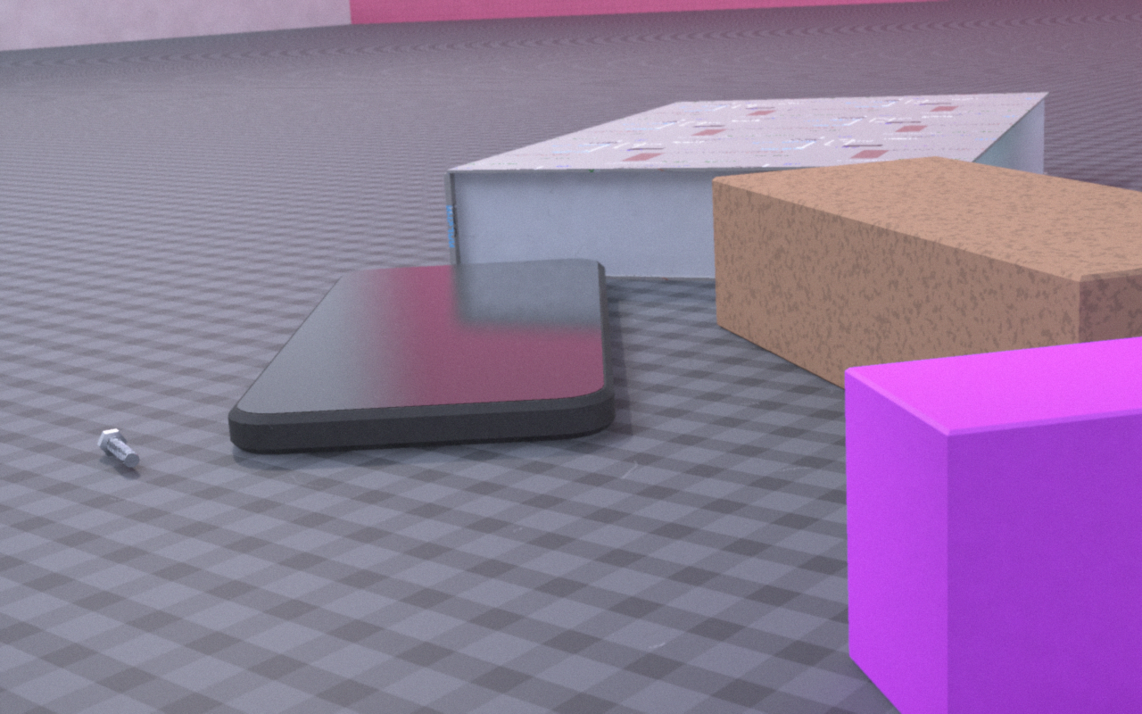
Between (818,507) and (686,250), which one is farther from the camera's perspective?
(686,250)

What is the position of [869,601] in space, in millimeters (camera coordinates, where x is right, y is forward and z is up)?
(36, 188, -30)

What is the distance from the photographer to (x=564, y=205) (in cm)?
45.9

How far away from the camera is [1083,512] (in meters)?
0.166

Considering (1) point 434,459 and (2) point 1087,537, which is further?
(1) point 434,459

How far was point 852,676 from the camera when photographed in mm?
193

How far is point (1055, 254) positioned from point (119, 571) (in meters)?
0.159

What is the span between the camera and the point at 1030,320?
0.251 m

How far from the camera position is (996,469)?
0.533 ft

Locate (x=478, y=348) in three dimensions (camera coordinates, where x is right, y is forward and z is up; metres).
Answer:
(-0.020, 0.343, 0.002)

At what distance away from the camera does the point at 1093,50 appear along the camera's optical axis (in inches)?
54.83

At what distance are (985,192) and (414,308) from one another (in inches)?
5.63

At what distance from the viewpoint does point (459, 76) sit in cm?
156.5

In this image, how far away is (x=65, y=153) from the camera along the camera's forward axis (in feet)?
3.175

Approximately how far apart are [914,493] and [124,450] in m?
0.176

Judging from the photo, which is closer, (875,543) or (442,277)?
(875,543)

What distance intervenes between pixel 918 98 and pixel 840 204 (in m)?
0.317
